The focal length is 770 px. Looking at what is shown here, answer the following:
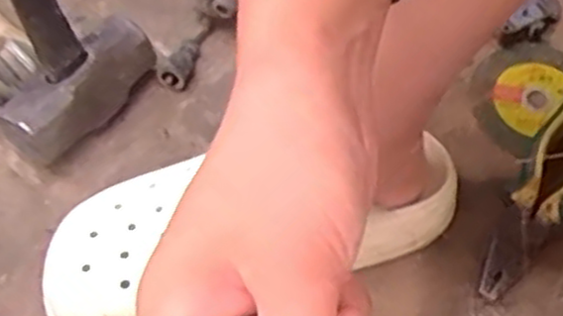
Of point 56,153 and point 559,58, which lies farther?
point 559,58

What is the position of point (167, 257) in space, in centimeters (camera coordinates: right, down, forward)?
(-3.3, 2.9, 22.6)

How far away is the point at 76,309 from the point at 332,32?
23.6cm

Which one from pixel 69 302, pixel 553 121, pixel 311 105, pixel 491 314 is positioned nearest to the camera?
pixel 311 105

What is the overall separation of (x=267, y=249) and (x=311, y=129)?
0.038 m

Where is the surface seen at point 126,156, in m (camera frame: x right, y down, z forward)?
(-0.102, -0.001, 0.519)

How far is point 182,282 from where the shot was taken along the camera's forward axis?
0.220 metres

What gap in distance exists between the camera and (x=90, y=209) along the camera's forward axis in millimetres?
444

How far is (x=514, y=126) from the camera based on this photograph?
552 millimetres

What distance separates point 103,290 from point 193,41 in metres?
0.220

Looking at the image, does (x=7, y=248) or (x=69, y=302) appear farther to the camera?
(x=7, y=248)

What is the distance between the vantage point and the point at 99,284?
410mm

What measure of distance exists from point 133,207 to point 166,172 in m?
0.032

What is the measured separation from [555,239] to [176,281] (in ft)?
1.131

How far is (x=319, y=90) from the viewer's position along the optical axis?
23.1 centimetres

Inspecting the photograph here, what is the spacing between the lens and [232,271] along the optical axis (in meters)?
0.218

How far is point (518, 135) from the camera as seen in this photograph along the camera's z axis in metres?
0.542

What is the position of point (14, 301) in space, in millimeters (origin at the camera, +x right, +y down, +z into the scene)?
(-157, 85, 464)

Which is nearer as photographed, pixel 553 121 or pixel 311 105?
pixel 311 105

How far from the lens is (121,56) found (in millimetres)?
512

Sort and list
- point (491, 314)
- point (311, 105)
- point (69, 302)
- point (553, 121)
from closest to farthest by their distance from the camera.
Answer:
point (311, 105), point (69, 302), point (491, 314), point (553, 121)

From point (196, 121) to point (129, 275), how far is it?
15.1 cm

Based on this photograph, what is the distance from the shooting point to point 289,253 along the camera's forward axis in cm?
20.6
